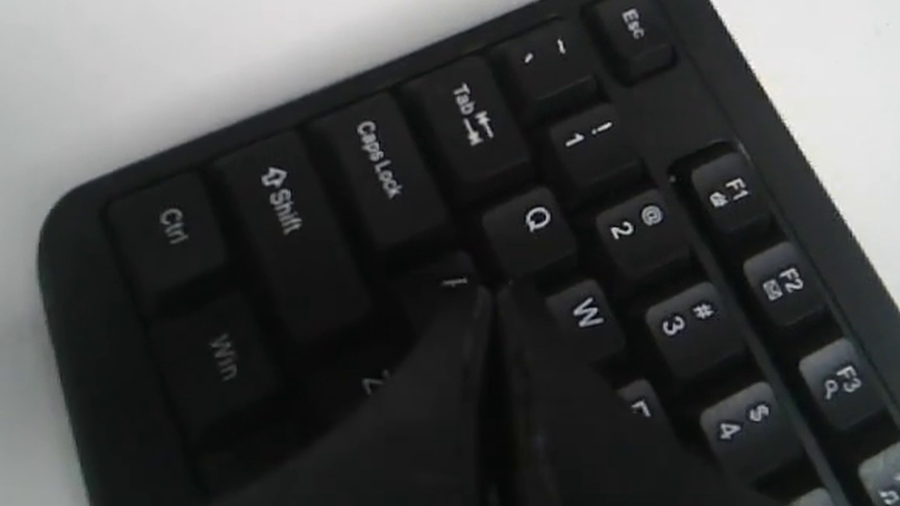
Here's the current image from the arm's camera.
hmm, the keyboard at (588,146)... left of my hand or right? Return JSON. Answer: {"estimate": "right"}
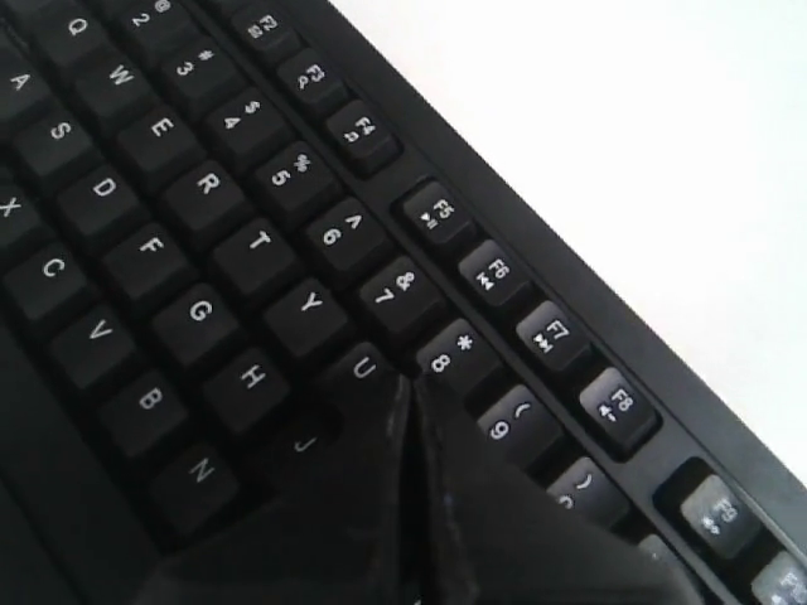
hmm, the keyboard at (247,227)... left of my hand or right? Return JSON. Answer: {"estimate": "left"}
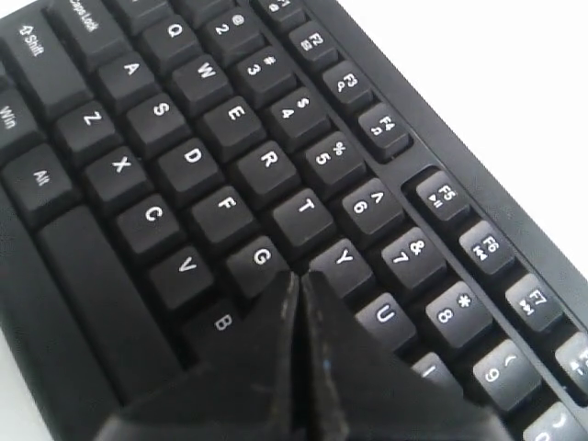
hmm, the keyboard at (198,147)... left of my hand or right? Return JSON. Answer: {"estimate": "left"}
